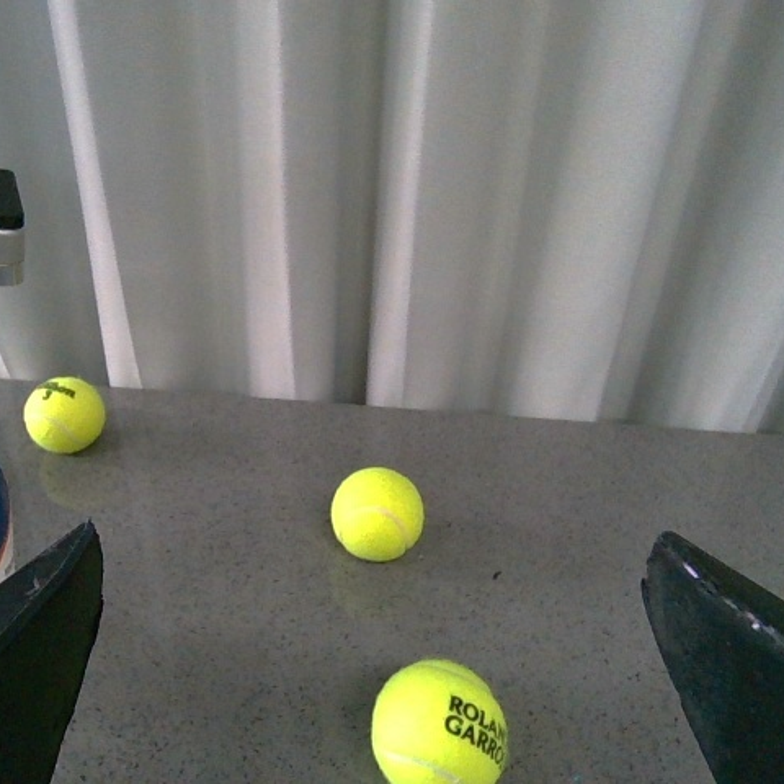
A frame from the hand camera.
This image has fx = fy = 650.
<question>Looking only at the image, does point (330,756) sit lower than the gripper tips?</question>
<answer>yes</answer>
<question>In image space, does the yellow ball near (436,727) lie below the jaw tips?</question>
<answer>yes</answer>
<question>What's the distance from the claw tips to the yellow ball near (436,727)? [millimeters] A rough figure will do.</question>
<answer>about 245 millimetres</answer>
